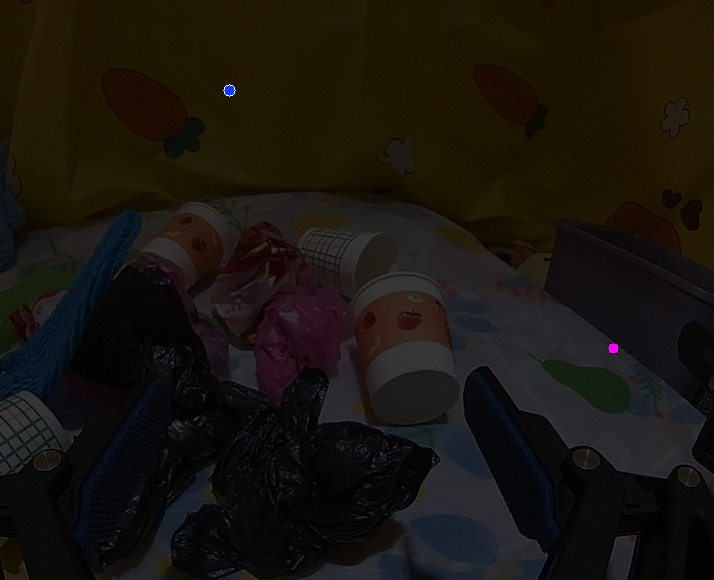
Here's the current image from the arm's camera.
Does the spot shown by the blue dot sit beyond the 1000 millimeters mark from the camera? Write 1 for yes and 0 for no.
0

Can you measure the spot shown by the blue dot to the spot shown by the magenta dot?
approx. 535 millimeters

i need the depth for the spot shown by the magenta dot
approx. 335 millimeters

